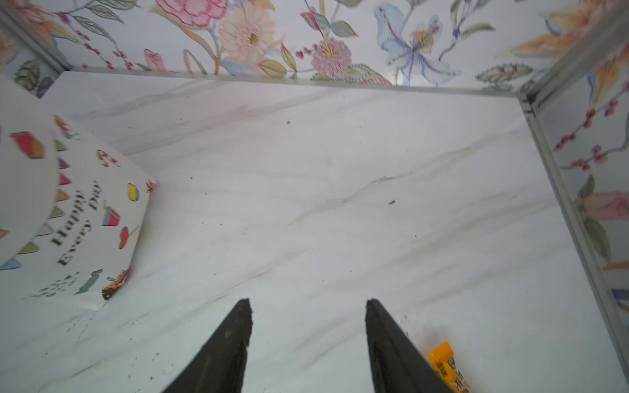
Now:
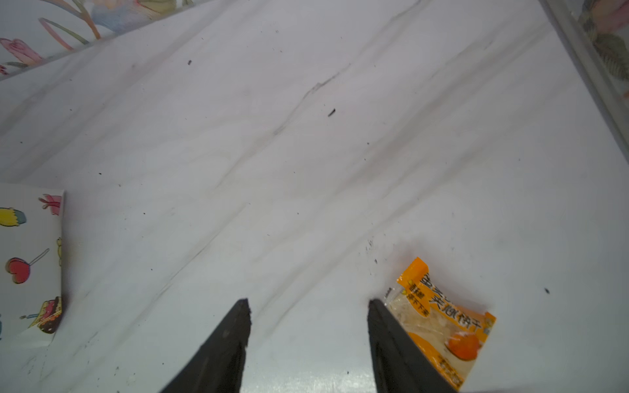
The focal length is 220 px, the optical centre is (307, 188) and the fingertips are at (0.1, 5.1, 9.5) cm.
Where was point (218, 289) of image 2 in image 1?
[270, 312]
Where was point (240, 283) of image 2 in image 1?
[290, 313]
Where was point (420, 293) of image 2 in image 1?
[444, 372]
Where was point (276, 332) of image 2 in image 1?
[313, 368]
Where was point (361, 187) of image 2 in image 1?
[405, 269]
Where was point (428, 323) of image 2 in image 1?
out of view
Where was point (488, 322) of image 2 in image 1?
out of view
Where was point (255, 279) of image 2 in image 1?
[303, 314]
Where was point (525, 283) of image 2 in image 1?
out of view
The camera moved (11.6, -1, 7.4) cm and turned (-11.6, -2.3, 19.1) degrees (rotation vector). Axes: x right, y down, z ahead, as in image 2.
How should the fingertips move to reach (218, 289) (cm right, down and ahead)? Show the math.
In image 1: (270, 312)
Lens distortion: small
With the camera's turn undone = (270, 312) rotated by (11.6, 2.3, -19.1) degrees = (313, 262)
Disparity in x = 313 − 218 = 95 px
Pixels from centre = 313 − 307 = 6 px
Depth = (focal length × move right − pixels from centre × move ahead) ÷ disparity = (220 × 11.6 − 6 × 7.4) ÷ 95 = (2552 − 44.4) ÷ 95 = 2507.6 ÷ 95 = 26.4 cm
Right of the camera ≈ -10.6 cm
Down from the camera ≈ 11.4 cm
From the fingertips = (right, down, depth) − fingertips = (-10.6, 11.4, 26.4) − (0.1, 5.1, 9.5) = (-10.7, 6.3, 16.9) cm
Between the fingers? no
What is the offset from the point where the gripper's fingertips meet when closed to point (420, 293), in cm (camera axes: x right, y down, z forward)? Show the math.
In image 1: (444, 372)
Lens distortion: small
With the camera's turn undone = (444, 372) rotated by (11.6, 2.3, -19.1) degrees = (482, 262)
Disparity in x = 482 − 420 = 62 px
Pixels from centre = 482 − 307 = 175 px
Depth = (focal length × move right − pixels from centre × move ahead) ÷ disparity = (220 × 11.6 − 175 × 7.4) ÷ 62 = (2552 − 1295) ÷ 62 = 1257 ÷ 62 = 20.3 cm
Right of the camera ≈ 10.5 cm
Down from the camera ≈ 9.1 cm
From the fingertips = (right, down, depth) − fingertips = (10.5, 9.1, 20.3) − (0.1, 5.1, 9.5) = (10.4, 4.0, 10.8) cm
Between the fingers? no
